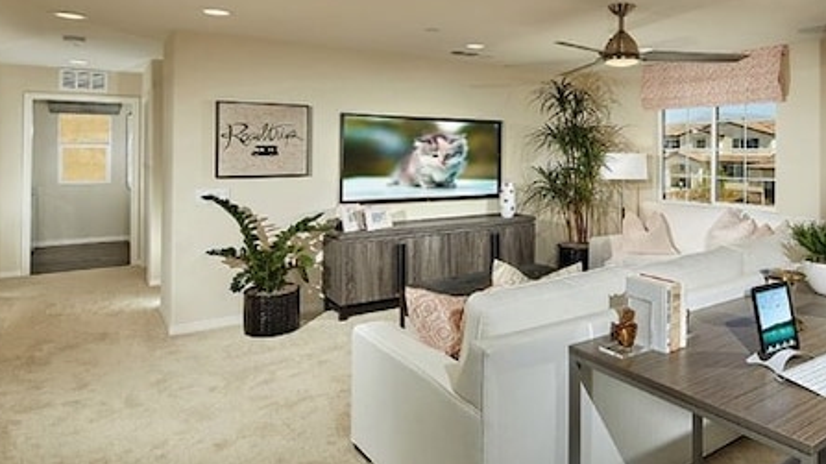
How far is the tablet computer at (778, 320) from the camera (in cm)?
197.5
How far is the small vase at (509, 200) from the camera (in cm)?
643.8
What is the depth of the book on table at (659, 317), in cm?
202.5
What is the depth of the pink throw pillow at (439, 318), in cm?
247.3
